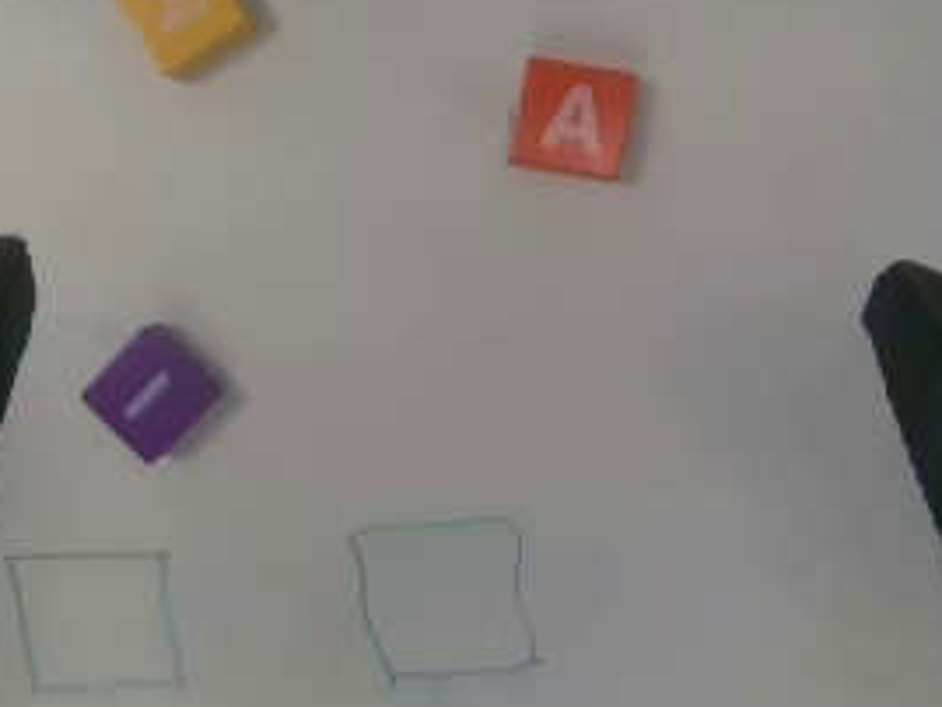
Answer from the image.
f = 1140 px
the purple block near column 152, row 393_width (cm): 3.1
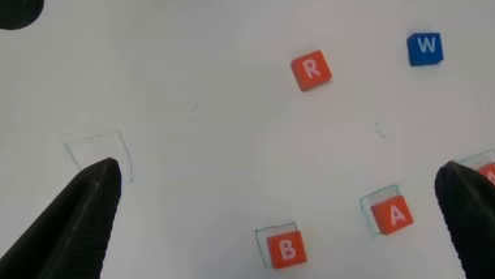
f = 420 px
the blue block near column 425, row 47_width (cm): 3.4
